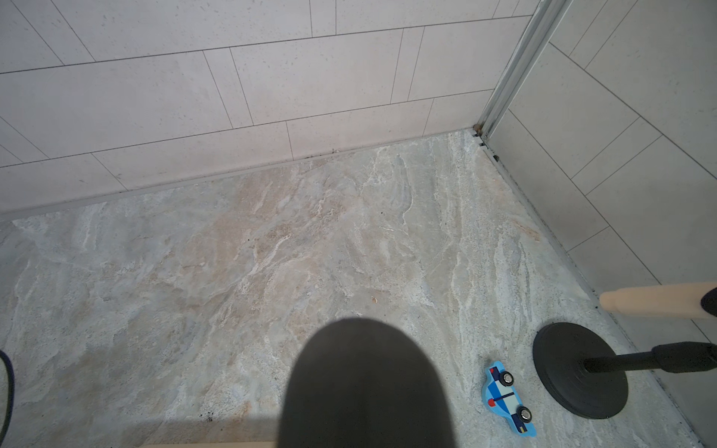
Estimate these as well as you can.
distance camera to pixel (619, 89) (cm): 36.8
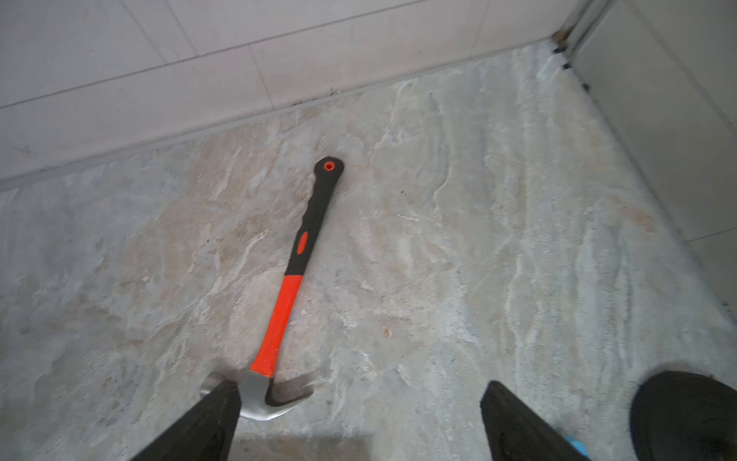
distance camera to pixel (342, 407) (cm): 26.0
